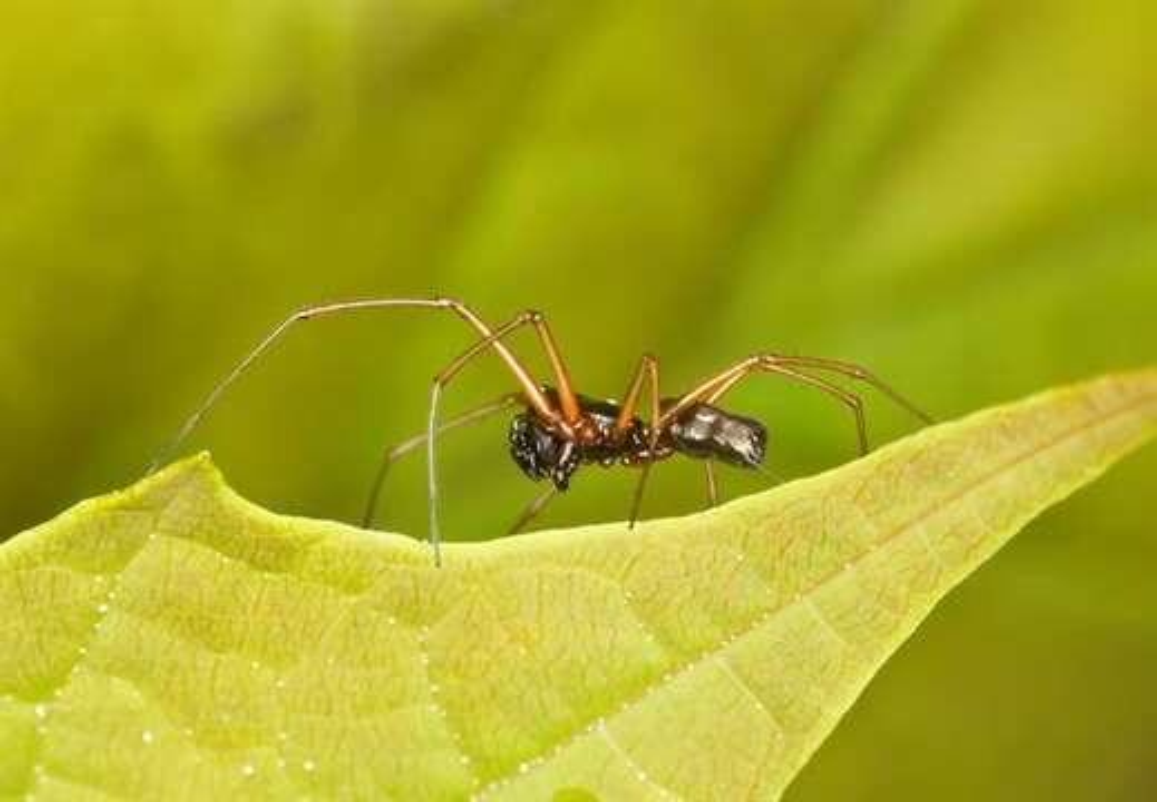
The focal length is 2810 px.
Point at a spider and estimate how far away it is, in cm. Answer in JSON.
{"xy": [571, 413], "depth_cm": 5.6}
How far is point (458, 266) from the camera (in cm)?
5.2
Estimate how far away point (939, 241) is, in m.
0.06
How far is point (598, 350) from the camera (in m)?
0.06
